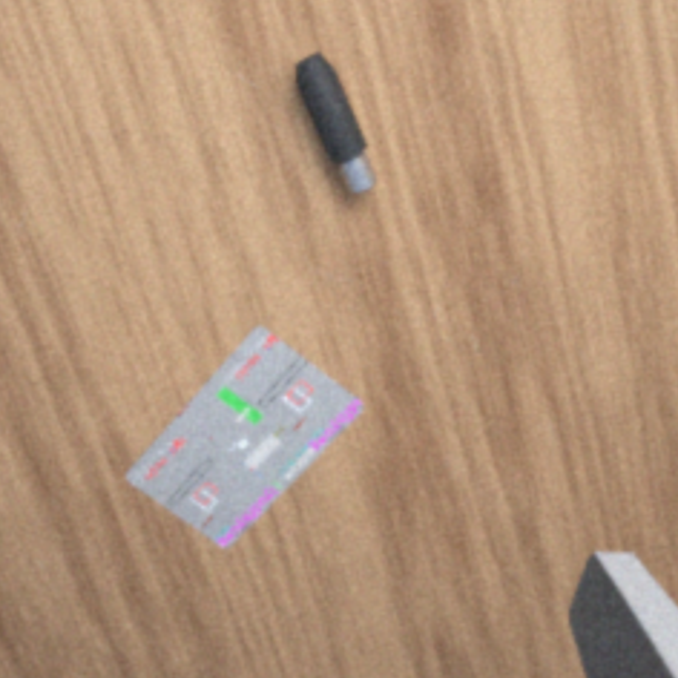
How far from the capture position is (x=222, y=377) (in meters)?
0.35

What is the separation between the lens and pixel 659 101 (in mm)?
331

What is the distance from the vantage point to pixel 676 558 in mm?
402

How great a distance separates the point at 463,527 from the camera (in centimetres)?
38.7

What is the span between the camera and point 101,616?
0.39 meters

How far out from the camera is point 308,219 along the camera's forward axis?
1.088ft

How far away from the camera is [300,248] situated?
13.20 inches
